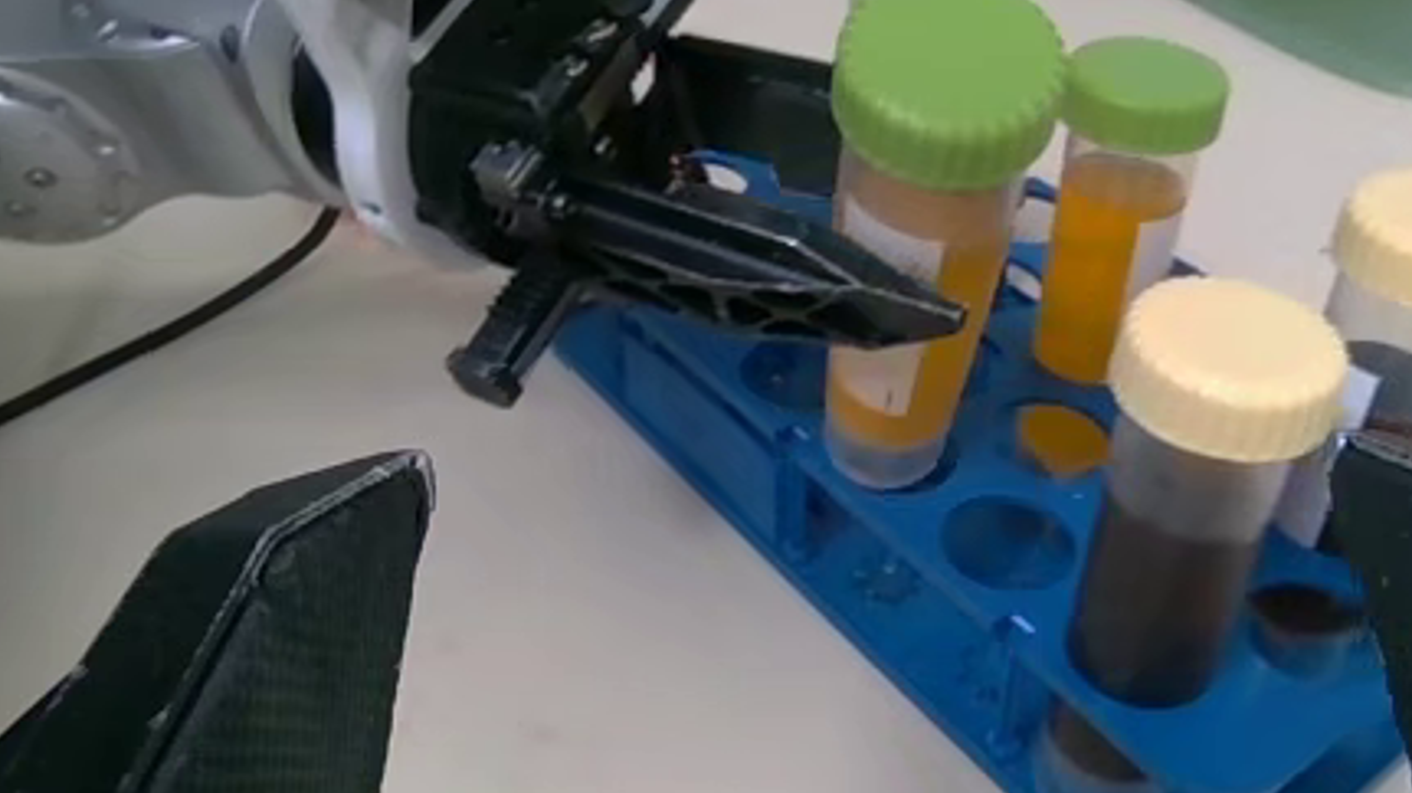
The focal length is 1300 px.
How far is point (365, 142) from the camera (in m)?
0.242
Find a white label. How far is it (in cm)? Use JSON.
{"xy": [879, 381], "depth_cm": 25.7}
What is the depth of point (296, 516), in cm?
8.0
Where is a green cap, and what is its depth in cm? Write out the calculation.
Pixel: (951, 63)
Edge pixels: (835, 65), (1059, 97)
Apparent span = √((1059 − 835)² + (97 − 65)²) = 226 px
True span ≈ 3.8 cm
Distance = focal length × true span / apparent span = 1300 × 3.8 / 226 = 21.9 cm
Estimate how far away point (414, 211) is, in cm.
25.8
